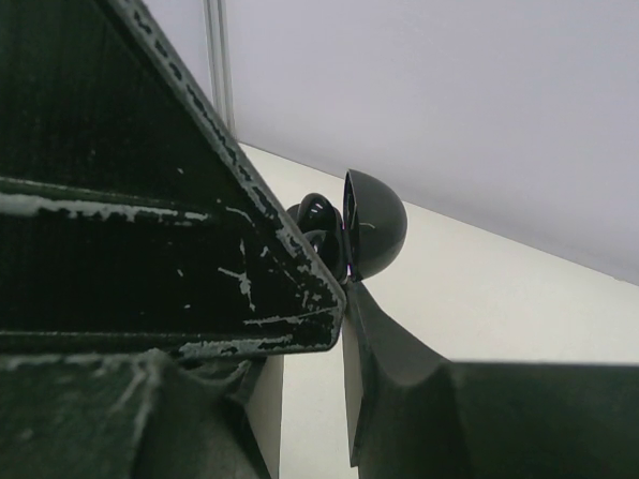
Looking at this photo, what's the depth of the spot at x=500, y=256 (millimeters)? About 556 millimeters.
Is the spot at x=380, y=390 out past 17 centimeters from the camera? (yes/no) no
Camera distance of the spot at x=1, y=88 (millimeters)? That's 53 millimeters.
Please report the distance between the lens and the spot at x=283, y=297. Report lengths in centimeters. I'd estimate 7.8 centimeters.
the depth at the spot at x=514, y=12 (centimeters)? That's 50.1 centimeters.
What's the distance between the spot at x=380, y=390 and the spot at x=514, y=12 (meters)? roughly 0.573 meters
